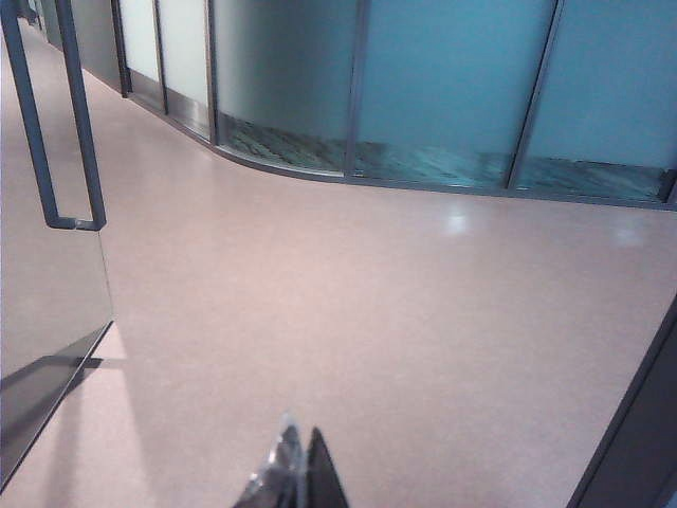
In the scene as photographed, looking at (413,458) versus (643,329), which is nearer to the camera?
(413,458)

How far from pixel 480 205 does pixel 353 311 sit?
50.12 inches

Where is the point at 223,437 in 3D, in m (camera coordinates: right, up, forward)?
(-0.276, -0.407, 1.076)

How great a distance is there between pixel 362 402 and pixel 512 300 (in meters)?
0.804

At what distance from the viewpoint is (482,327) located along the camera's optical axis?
1578mm

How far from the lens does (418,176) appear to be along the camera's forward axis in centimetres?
274.6

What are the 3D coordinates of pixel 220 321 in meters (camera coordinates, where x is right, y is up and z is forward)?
(-0.386, -0.200, 1.461)

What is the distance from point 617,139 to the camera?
2646 mm

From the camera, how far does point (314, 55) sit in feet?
8.131

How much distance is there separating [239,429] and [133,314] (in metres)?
0.569

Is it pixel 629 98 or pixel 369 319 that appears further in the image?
pixel 629 98

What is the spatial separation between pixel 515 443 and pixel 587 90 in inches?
81.95

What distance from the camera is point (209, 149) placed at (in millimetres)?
2903

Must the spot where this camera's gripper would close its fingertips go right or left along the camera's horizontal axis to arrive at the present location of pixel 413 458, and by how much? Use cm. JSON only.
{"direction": "right", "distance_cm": 15.5}

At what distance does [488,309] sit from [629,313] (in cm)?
53.5

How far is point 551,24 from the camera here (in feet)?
7.737

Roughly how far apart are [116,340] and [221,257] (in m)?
0.546

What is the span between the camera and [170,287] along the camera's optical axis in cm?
160.3

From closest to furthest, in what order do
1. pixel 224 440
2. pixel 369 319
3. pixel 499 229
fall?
pixel 224 440 → pixel 369 319 → pixel 499 229

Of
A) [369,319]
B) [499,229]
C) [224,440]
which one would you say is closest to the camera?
[224,440]

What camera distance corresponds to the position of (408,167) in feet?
8.944

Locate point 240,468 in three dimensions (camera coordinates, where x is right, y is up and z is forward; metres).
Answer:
(-0.223, -0.445, 1.007)

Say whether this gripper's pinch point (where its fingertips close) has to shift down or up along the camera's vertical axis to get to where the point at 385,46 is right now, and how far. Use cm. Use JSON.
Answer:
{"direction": "up", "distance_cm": 108.9}

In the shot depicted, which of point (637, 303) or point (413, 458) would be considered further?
point (637, 303)

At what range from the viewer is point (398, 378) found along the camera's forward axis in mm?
1314

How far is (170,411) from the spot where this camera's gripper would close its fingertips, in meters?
1.159

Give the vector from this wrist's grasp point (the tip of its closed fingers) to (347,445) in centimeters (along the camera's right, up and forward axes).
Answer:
(0.9, -39.1, 99.4)
